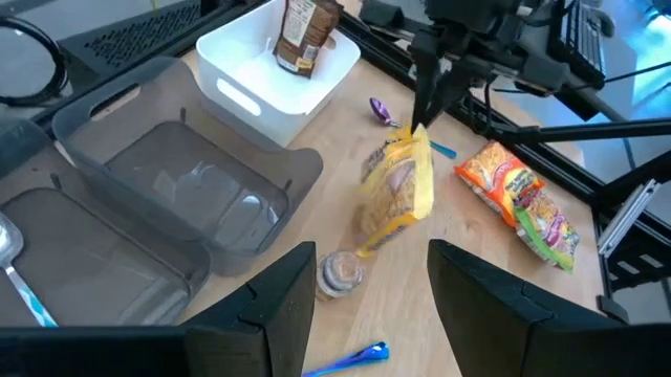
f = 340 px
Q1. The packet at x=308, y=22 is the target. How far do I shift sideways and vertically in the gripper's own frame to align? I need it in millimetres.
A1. Left by 51 millimetres and up by 114 millimetres

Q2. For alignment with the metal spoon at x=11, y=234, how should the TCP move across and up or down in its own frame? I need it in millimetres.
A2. Left by 267 millimetres and down by 66 millimetres

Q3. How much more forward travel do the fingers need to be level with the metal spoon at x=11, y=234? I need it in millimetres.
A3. ~139 millimetres

